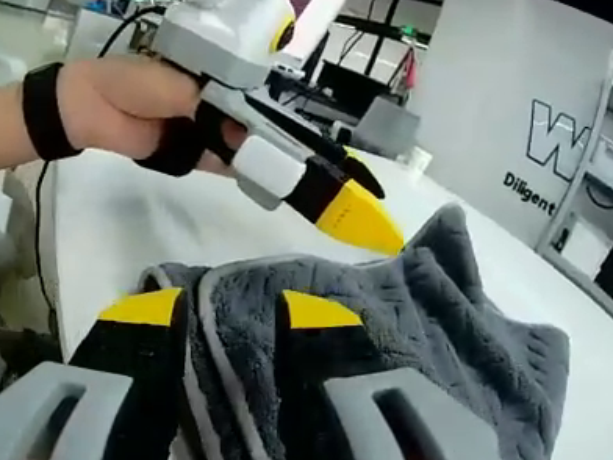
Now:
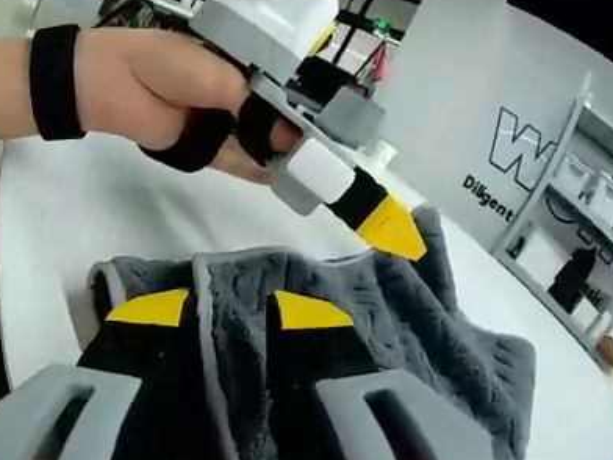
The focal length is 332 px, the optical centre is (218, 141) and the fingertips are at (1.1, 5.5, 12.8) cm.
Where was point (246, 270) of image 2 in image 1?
[277, 272]
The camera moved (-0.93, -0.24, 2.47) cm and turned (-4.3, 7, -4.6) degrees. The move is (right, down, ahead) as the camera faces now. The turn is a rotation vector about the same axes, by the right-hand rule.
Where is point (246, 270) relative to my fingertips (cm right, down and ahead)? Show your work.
Same point in image 1: (277, 272)
Lens distortion: too large to triangulate
Depth by eye ≈ 15.8 cm
Right of the camera ≈ 1.4 cm
Down from the camera ≈ 6.5 cm
Offset = (right, down, depth) - fingertips = (1.4, 6.5, 15.8) - (1.1, 5.5, 12.8) = (0.3, 1.0, 3.0) cm
Would the fingertips close on that exact spot? no
